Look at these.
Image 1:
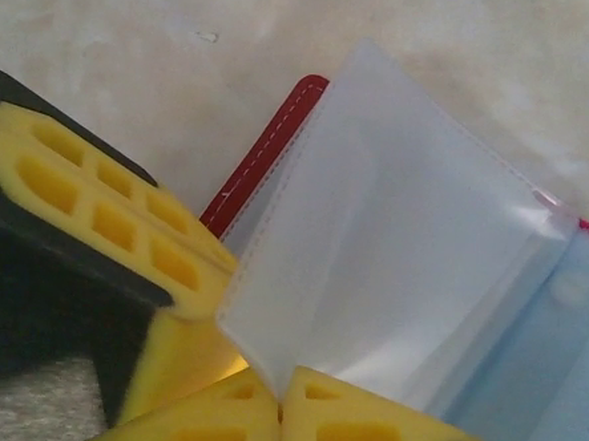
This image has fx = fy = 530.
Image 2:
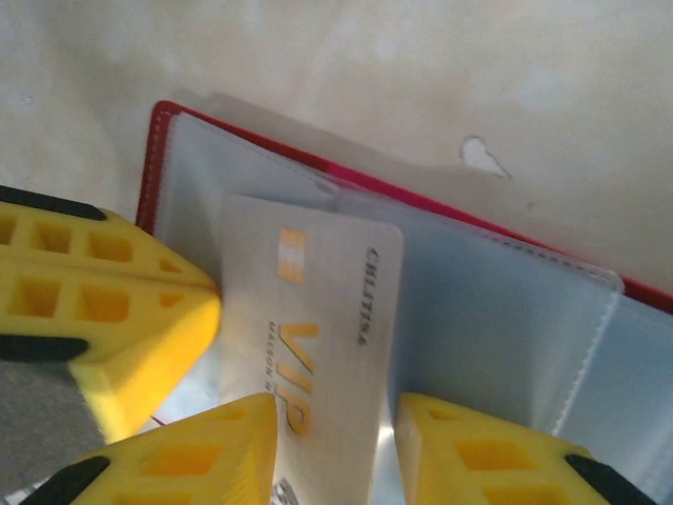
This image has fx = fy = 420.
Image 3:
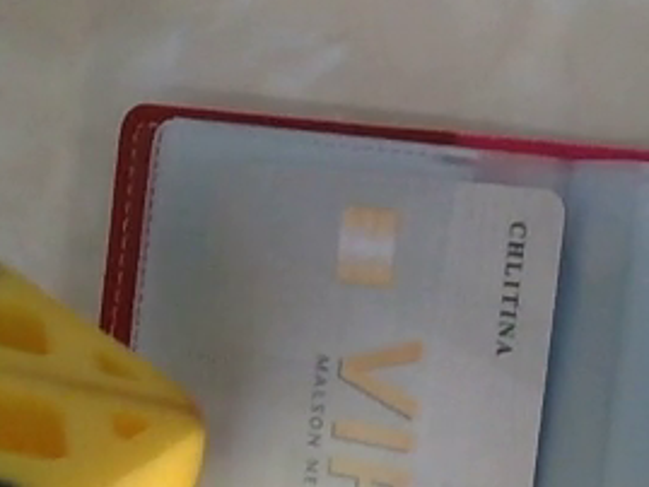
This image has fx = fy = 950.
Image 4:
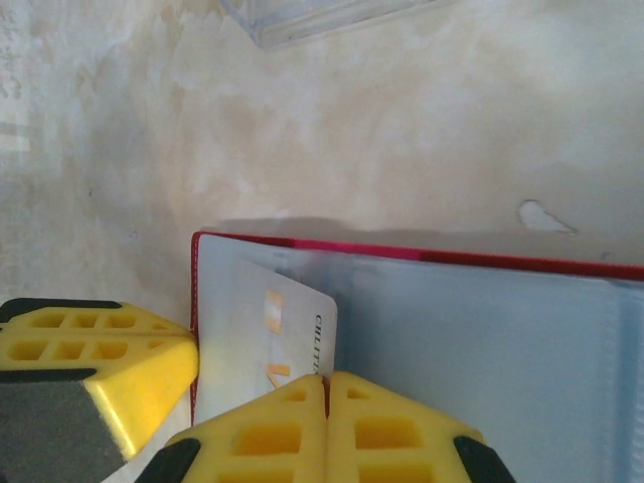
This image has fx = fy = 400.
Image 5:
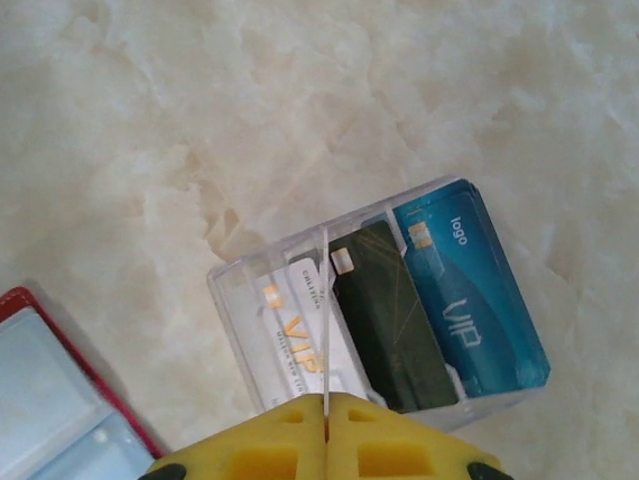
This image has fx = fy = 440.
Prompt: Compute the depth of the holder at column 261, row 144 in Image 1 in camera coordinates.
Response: ~0.141 meters.

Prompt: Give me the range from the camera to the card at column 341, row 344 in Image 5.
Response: ~0.189 meters.

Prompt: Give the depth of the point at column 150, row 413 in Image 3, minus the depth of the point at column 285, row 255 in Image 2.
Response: 0.033 meters.

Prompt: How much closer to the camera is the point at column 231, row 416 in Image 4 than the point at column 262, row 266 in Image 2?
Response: 0.026 meters.

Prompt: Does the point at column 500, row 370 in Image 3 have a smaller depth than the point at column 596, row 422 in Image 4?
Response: Nope.

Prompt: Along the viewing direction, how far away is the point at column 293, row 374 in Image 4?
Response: ~0.111 meters.

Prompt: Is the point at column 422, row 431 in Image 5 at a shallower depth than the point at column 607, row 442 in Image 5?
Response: Yep.

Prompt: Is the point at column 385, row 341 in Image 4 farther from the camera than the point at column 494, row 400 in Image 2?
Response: Yep.

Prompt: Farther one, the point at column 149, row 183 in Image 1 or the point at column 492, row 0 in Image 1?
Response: The point at column 492, row 0 in Image 1.

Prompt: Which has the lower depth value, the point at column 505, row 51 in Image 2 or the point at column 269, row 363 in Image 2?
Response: The point at column 505, row 51 in Image 2.

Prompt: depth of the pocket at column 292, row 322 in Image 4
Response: ~0.112 meters.

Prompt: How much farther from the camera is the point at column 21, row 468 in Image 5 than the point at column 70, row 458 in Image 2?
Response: 0.099 meters.

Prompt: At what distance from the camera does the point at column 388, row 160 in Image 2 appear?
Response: ~0.094 meters.

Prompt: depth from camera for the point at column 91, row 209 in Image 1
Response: ~0.079 meters.

